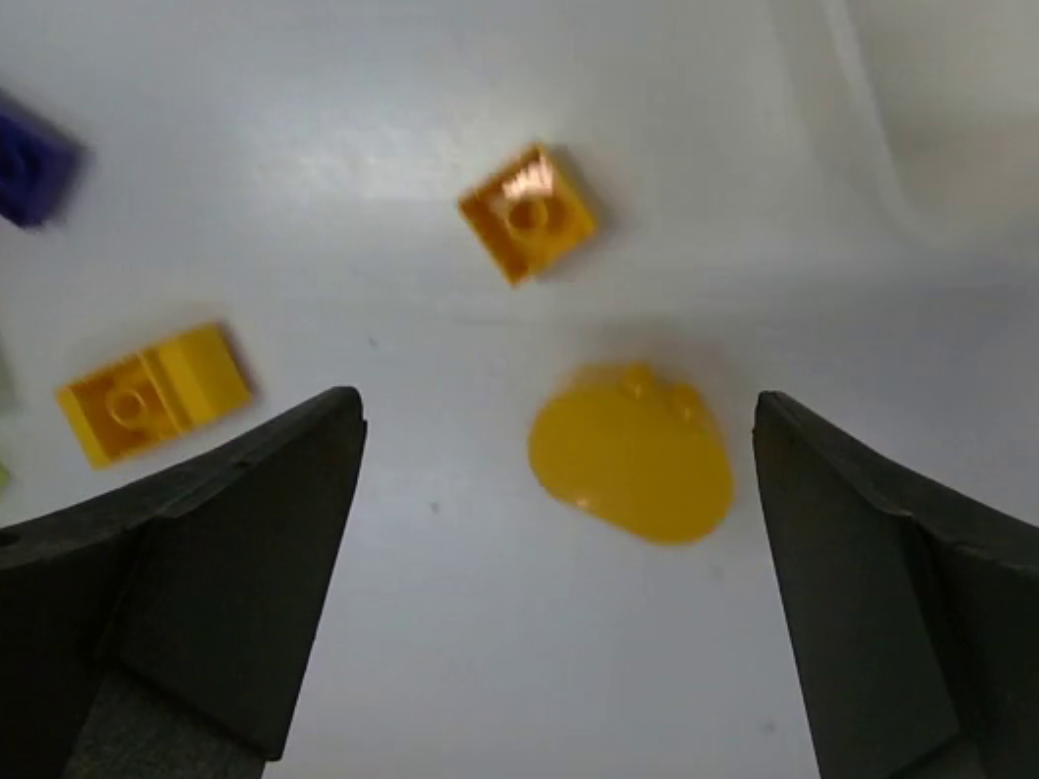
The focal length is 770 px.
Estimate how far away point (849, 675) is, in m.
0.095
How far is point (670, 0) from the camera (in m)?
0.232
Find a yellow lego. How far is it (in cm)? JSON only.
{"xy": [181, 383], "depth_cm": 25.2}
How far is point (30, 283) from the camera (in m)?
0.272
